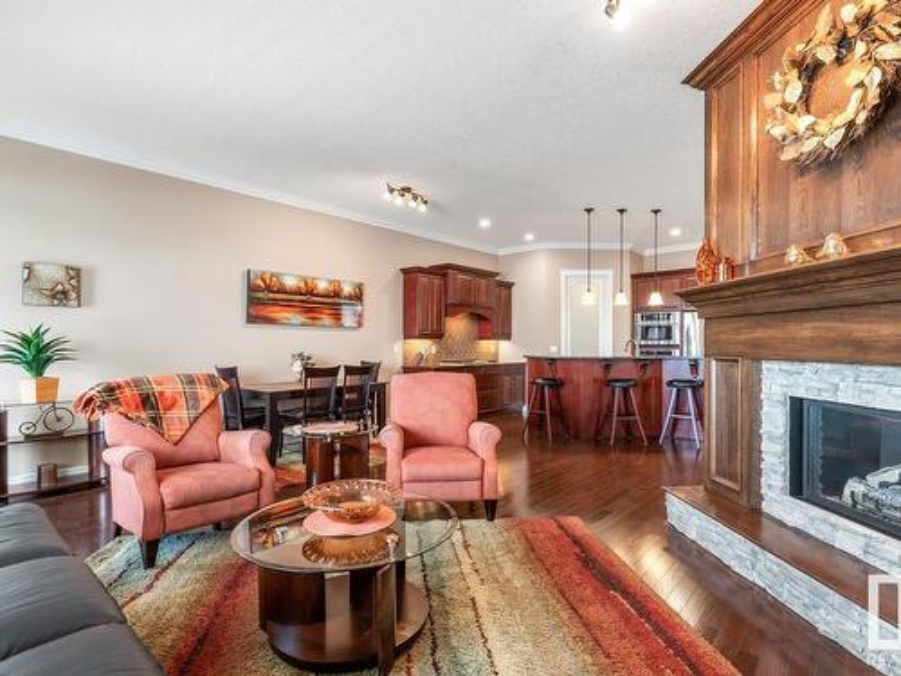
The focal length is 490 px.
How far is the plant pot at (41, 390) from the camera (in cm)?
366.8
